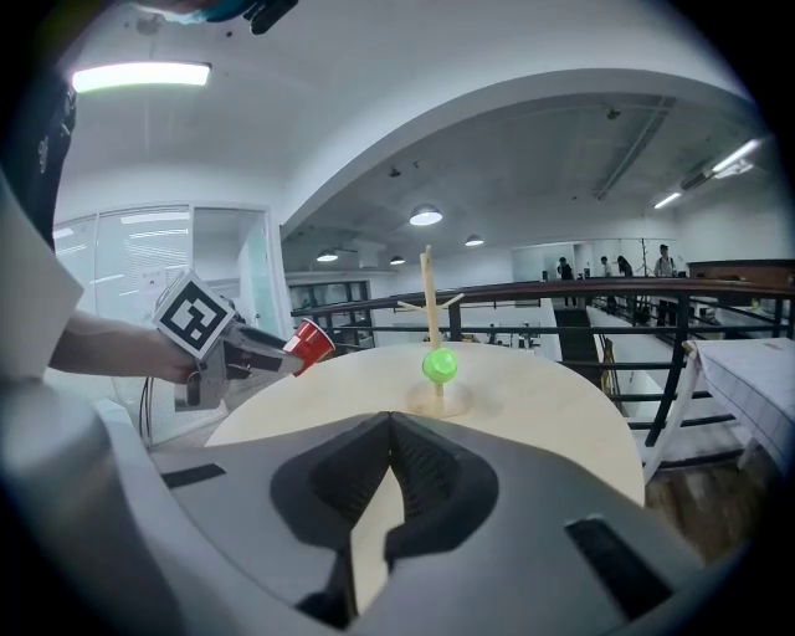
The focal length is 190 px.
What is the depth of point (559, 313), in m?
3.75
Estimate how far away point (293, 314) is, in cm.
221.6
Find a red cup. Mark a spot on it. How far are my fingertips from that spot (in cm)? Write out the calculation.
Where the fingertips would meet: pixel (382, 409), depth ≈ 10.7 cm
Red cup: pixel (307, 343), depth ≈ 27.2 cm
Forward = object depth - fingertip depth = 27.2 - 10.7 = 16.5 cm
Right of the fingertips ≈ -12.6 cm
Down from the fingertips ≈ -1.8 cm
Straight-line distance = √(forward² + right² + down²) = √(16.5² + (-12.6)² + (-1.8)²) = 20.8 cm
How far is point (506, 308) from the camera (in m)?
5.52
